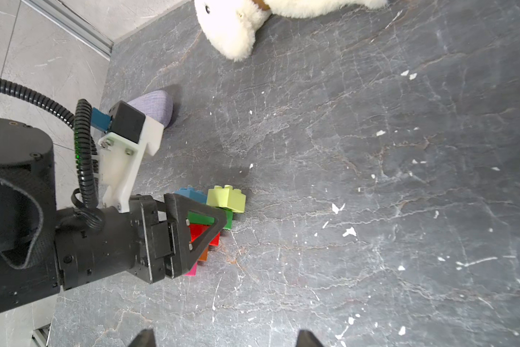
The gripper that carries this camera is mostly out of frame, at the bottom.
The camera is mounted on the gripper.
Q1. How far past the fingertips, in the pointing direction, is the white plush rabbit? [mm]
A1. 284

Q2. Is the white plush rabbit left or right of the gripper, and by how much? [mm]
A2. 5 to the right

Q3. To aim at the white plush rabbit, must I shift up or down in what my camera sees?
A3. up

